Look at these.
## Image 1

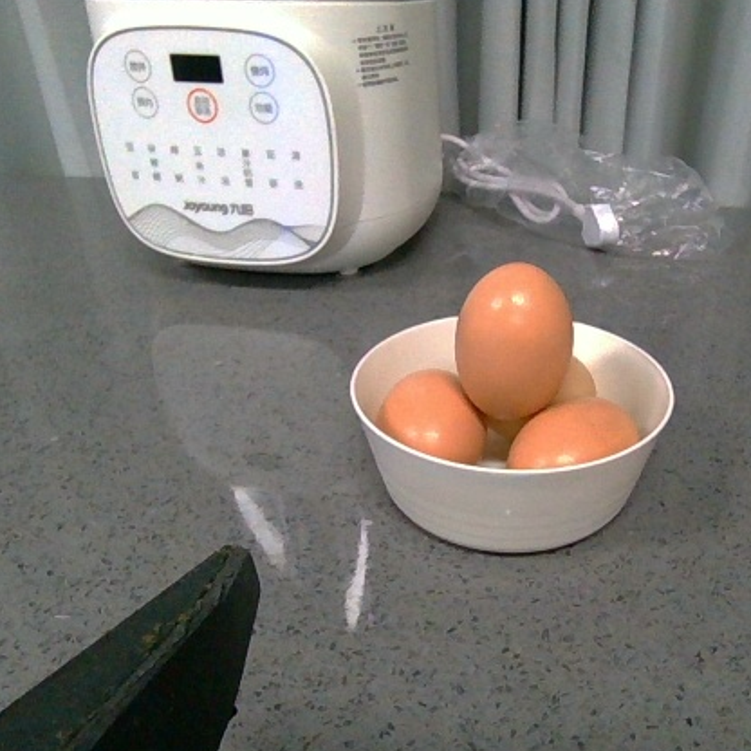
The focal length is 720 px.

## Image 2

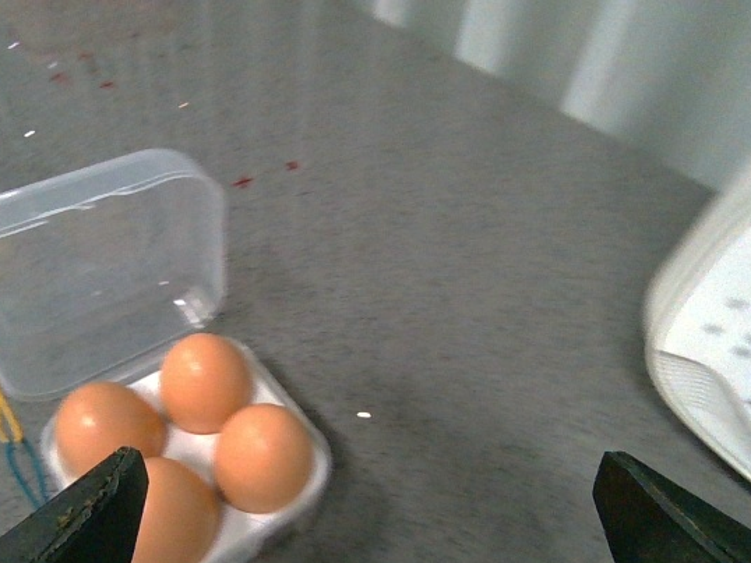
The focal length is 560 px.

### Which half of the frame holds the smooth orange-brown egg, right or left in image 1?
right

